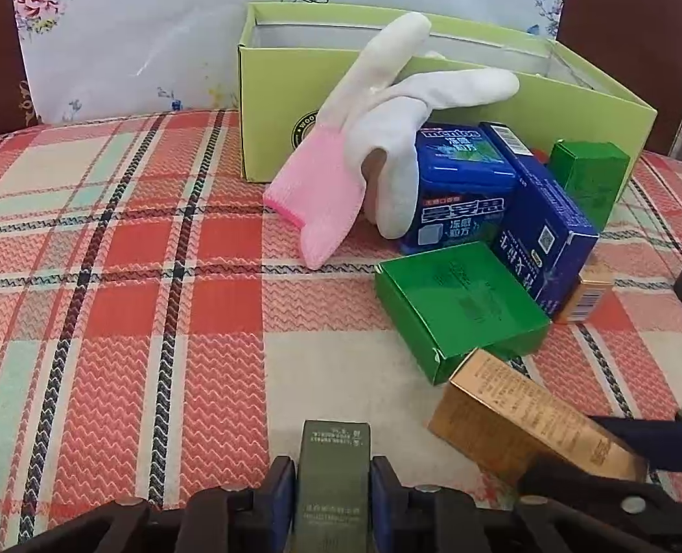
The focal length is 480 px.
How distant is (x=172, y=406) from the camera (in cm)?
17.3

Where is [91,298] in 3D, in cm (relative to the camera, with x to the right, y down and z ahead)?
(-12.0, 0.7, 21.0)

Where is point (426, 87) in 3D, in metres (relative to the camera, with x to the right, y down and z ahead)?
(0.044, -0.098, 0.232)

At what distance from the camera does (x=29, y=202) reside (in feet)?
0.87

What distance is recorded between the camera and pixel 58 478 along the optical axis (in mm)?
143

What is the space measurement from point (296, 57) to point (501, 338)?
17.4 cm

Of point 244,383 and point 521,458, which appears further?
point 244,383

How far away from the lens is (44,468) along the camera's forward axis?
14.4 cm

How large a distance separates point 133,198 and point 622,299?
0.984ft

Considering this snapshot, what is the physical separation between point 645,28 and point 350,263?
1.405ft

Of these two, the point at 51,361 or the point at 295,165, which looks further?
the point at 295,165

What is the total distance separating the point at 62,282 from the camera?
0.710 ft

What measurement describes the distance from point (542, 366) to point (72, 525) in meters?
0.20

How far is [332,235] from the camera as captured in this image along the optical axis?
0.23 meters

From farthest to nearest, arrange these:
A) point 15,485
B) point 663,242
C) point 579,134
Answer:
point 663,242 > point 579,134 > point 15,485

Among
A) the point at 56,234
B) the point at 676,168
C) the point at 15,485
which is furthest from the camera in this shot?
the point at 676,168

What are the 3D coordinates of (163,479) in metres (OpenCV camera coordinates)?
(-0.063, 0.070, 0.150)

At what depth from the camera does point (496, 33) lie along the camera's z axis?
0.38 meters

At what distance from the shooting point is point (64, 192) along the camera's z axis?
274mm

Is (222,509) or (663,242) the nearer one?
(222,509)

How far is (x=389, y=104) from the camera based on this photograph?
0.22 metres

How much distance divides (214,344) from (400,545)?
0.421 feet

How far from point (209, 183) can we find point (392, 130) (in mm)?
134
